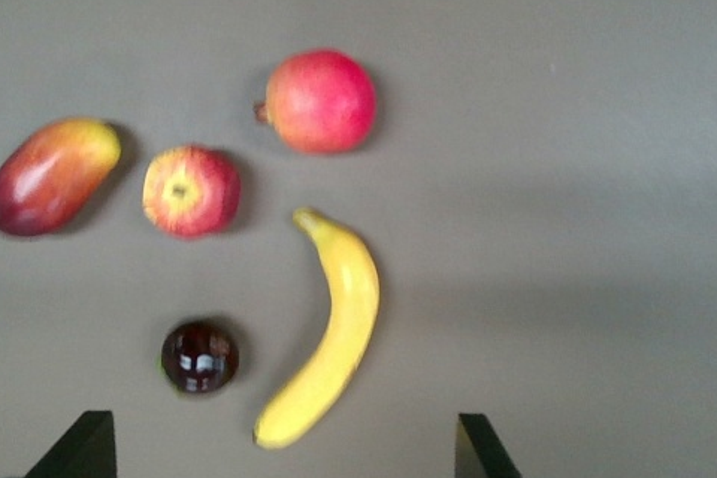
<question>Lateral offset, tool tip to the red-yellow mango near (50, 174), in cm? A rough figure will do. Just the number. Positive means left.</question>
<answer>19</answer>
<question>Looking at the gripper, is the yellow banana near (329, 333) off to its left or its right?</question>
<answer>right</answer>
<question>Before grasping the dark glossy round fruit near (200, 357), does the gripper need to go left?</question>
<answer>Yes.</answer>
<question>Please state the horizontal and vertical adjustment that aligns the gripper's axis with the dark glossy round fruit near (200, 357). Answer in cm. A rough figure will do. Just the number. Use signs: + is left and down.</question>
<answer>[8, 6]</answer>
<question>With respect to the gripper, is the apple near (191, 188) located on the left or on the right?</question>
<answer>left</answer>
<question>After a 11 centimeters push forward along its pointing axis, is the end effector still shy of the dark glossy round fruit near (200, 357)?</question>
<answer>Yes.</answer>
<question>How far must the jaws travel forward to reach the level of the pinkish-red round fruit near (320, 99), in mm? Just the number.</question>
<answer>237</answer>
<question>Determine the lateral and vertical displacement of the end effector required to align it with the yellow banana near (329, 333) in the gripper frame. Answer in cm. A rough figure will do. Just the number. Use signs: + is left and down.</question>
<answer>[-2, 4]</answer>
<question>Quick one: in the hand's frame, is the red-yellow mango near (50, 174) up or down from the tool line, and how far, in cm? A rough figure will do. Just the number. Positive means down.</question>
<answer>-8</answer>
